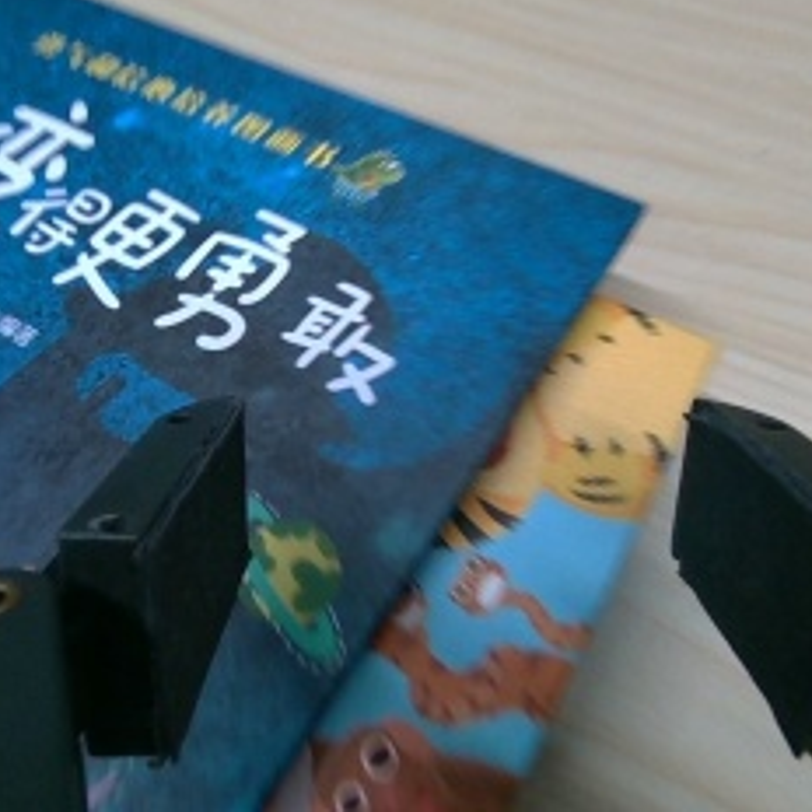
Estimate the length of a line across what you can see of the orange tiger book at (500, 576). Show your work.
Real size ≈ 2.6 cm
Endpoints: (444, 546), (591, 626)
Size in pixels = √((591 - 444)² + (626 - 546)²) = 167 px
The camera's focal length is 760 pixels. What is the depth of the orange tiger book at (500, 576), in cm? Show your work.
Distance = focal length × real size / size in pixels = 760 × 2.6 / 167 = 11.8 cm
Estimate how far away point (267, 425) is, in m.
0.119
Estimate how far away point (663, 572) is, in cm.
15.3
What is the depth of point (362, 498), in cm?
11.8
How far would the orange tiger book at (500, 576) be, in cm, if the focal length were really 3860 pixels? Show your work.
Distance = focal length × real size / size in pixels = 3860 × 2.6 / 167 = 60.1 cm
